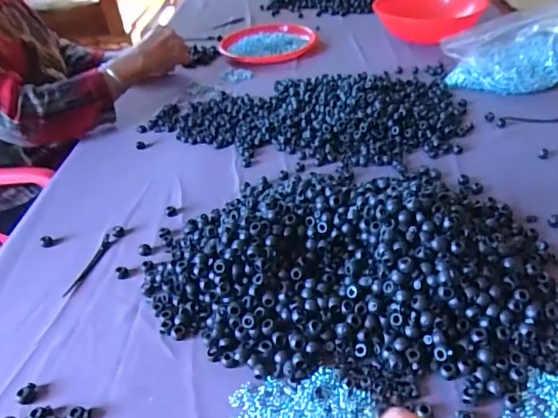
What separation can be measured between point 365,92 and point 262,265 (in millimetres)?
420

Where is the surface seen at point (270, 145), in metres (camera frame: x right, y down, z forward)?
(-0.013, -0.104, 0.774)

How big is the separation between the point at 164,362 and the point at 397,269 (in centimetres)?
24.9

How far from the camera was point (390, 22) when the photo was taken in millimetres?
1086

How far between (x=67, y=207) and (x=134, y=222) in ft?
0.409

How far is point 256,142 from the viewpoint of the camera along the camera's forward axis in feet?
2.561

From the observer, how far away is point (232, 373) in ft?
1.489

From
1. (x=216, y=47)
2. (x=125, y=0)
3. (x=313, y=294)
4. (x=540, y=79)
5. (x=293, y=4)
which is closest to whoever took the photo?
(x=313, y=294)

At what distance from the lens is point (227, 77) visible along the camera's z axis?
39.91 inches

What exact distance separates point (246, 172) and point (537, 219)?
40.4 cm

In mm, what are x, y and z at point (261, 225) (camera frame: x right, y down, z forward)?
(-19, 18, 520)

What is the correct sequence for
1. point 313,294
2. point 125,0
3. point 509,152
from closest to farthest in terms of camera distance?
point 313,294 → point 509,152 → point 125,0

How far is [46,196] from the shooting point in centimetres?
73.9

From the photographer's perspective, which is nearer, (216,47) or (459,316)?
(459,316)

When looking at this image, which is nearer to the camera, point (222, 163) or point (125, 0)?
point (222, 163)

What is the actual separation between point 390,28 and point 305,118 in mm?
450

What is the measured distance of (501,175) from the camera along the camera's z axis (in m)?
0.659

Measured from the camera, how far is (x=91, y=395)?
1.507 feet

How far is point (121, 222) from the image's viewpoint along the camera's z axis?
0.661 meters

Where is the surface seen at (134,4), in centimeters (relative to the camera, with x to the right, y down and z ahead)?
(-73.2, -104.1, 246.1)

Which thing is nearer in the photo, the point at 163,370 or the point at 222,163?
the point at 163,370

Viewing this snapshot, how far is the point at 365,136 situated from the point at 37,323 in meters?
0.508

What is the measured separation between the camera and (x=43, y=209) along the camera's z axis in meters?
0.710
